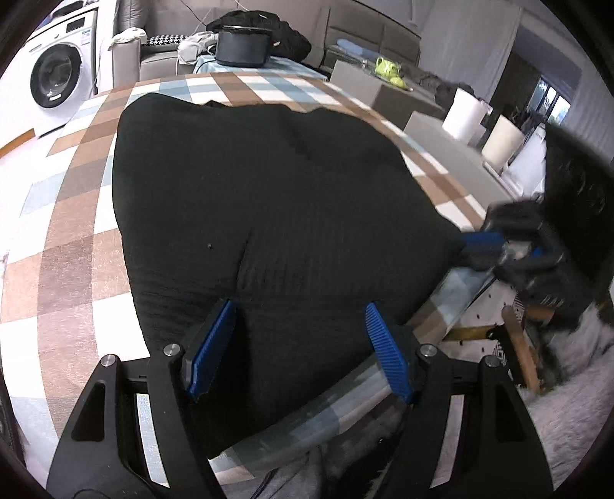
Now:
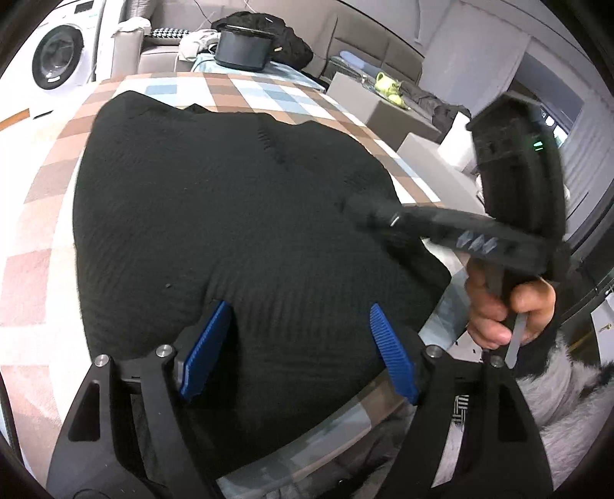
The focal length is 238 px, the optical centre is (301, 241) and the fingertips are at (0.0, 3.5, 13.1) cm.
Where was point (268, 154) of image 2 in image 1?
[284, 141]
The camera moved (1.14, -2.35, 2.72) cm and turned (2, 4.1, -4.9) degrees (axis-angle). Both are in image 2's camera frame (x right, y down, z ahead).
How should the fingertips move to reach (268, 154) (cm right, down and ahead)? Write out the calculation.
Match in image 1: (284, 141)
Lens distortion: small
Without the rotation = (284, 141) rotated by (-2, -4.1, 4.9) degrees = (275, 148)
Shift in x = 275 - 268 = 7 px, too small to triangulate
Estimated depth: about 23.3 cm
Right of the camera: about -3.4 cm
Down from the camera: about -9.0 cm
Offset = (right, down, depth) - fingertips = (-3.4, -9.0, 23.3) - (0.0, 3.5, 13.1) = (-3.4, -12.5, 10.2) cm
Would closing now pinch that exact spot? no
